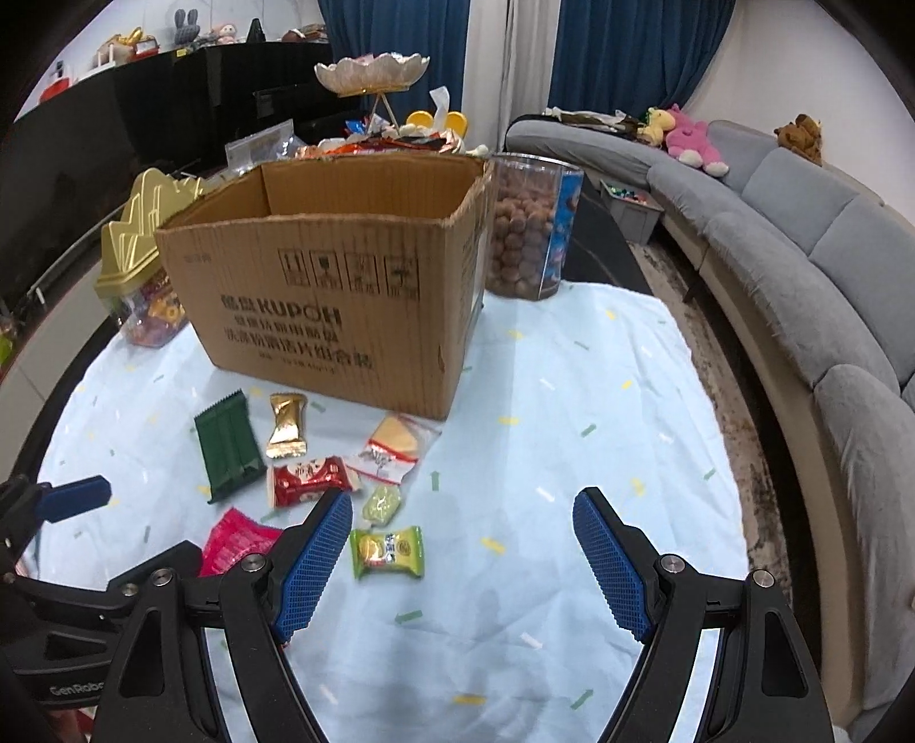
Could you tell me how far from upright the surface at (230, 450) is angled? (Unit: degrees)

About 87 deg

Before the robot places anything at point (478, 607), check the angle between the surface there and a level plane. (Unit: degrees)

About 0 deg

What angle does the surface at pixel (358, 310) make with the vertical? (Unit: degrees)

About 1 deg

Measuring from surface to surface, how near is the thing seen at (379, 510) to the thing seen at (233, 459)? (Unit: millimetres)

About 75 millimeters

